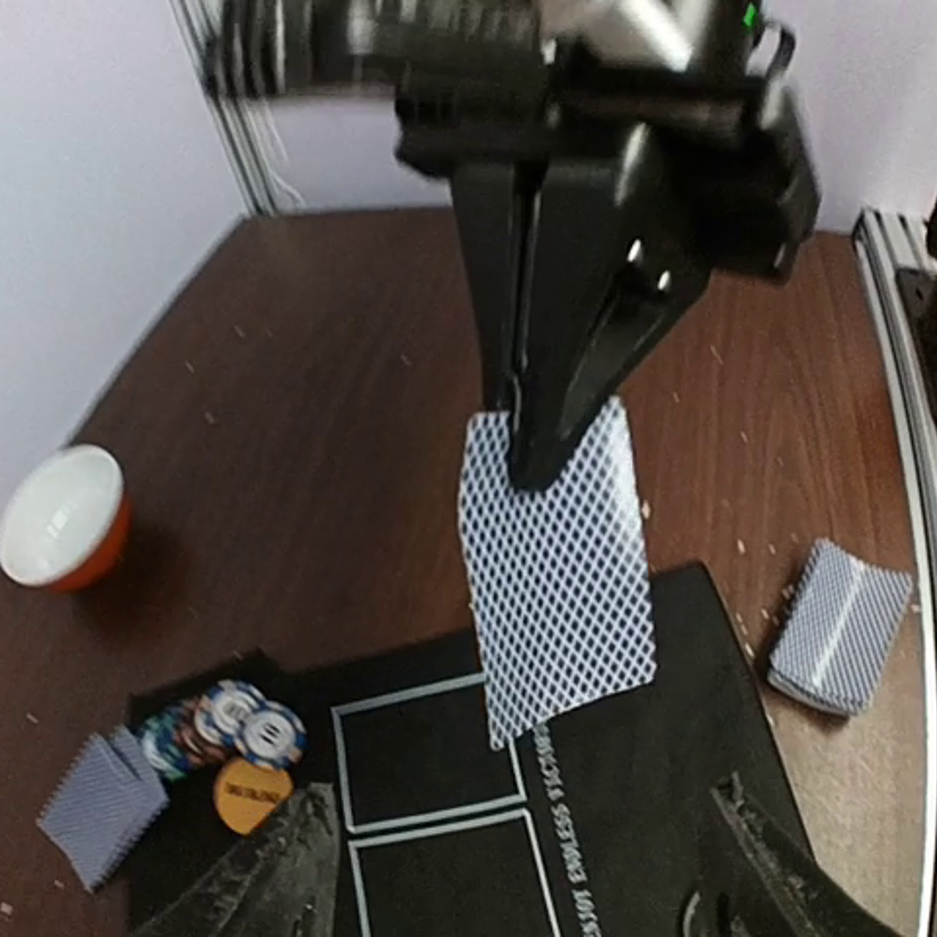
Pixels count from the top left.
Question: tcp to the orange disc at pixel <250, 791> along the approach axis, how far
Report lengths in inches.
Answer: It's 6.1 inches.

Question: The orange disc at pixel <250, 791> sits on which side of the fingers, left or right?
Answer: Left, judging by the image.

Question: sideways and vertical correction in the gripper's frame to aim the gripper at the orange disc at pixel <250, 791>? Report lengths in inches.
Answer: It's 5.8 inches left and 7.9 inches down in the gripper's frame.

